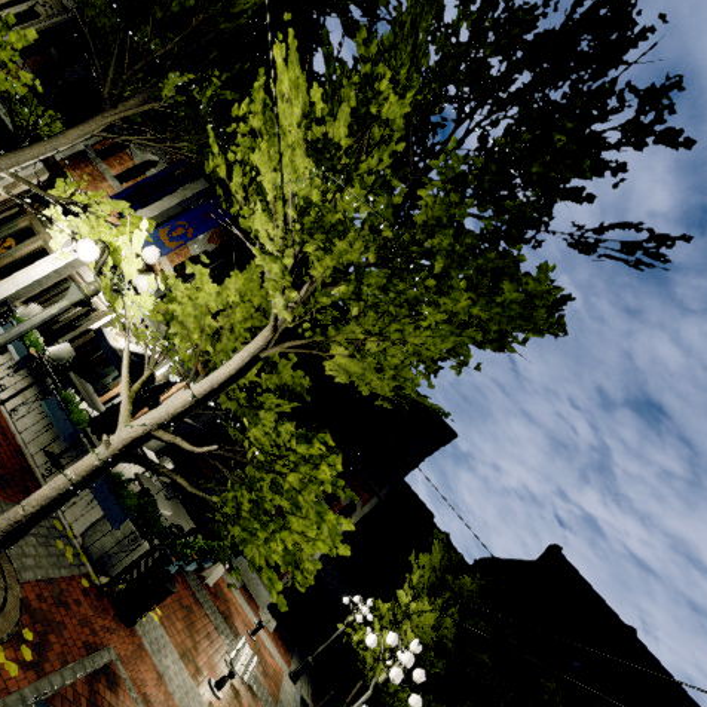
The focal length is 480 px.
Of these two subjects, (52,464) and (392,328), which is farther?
(52,464)

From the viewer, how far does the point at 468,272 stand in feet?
17.1

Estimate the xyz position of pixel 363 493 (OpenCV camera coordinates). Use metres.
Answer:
(0.44, 7.05, 25.17)

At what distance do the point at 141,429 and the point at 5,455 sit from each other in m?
4.25

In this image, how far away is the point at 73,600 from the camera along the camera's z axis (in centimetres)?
711

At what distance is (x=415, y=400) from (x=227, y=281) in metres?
3.04

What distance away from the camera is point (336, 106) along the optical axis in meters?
4.28

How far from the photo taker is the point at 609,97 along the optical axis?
4898mm

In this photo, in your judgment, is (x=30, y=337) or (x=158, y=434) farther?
(x=30, y=337)

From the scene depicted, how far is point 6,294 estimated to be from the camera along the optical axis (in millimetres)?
9636

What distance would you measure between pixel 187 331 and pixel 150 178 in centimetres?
572

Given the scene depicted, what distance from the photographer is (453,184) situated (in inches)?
187

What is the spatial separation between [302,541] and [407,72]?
5.31 metres

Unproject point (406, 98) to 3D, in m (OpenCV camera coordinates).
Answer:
(0.48, -2.36, 4.20)

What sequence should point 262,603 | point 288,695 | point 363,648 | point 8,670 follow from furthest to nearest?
point 262,603
point 363,648
point 288,695
point 8,670

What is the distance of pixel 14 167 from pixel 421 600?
18.0 m

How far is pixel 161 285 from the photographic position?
5.29m

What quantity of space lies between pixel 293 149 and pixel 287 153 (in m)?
0.14

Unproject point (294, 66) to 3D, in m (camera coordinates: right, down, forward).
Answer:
(-0.61, -2.99, 4.66)

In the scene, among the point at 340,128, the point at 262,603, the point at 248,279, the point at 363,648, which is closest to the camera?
the point at 340,128

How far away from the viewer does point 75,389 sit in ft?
48.8

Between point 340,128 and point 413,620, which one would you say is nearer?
point 340,128

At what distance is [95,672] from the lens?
21.4 ft
